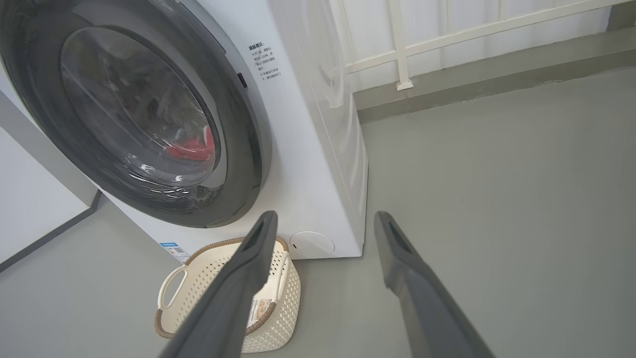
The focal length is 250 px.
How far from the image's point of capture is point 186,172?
0.519 metres

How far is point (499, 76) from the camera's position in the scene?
0.879 metres

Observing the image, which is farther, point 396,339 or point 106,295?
point 106,295

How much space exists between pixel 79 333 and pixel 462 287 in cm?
104.9

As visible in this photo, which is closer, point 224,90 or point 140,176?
point 224,90

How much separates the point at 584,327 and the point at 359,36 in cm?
105.3

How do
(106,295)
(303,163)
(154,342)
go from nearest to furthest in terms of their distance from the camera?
(303,163) < (154,342) < (106,295)

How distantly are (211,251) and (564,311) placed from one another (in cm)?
68.9

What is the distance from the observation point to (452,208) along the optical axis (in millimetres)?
590

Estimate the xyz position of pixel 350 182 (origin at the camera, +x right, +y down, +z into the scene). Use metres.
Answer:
(0.069, 0.002, 0.517)

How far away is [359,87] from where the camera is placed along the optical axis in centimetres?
112.2

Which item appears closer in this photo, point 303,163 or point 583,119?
point 303,163

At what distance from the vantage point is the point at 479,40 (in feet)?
3.249

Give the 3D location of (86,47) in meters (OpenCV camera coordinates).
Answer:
(-0.356, -0.208, 0.351)

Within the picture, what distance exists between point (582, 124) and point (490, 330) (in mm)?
679

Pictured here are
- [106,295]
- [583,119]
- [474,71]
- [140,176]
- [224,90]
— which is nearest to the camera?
[224,90]

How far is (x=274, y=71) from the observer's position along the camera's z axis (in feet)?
1.039

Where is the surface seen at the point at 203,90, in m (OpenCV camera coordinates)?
(-0.149, -0.121, 0.315)

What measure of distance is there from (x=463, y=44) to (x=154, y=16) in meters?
1.170

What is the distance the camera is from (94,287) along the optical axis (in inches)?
33.35

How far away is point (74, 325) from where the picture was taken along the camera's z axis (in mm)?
722

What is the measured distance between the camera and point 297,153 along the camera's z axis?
0.393 metres

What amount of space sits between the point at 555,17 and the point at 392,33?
0.579 m
